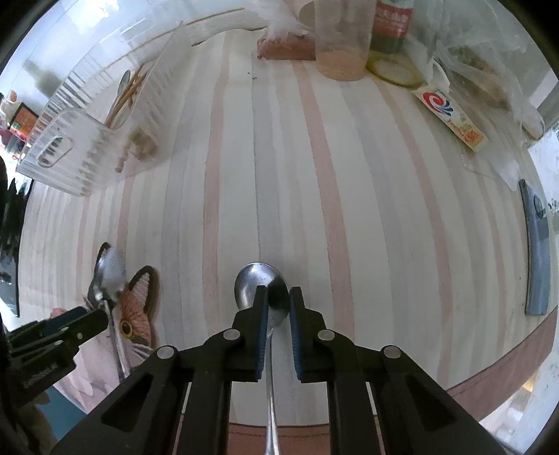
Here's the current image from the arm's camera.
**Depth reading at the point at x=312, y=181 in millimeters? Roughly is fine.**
148 millimeters.

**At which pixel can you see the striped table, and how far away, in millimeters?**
x=349, y=193, 144 millimeters

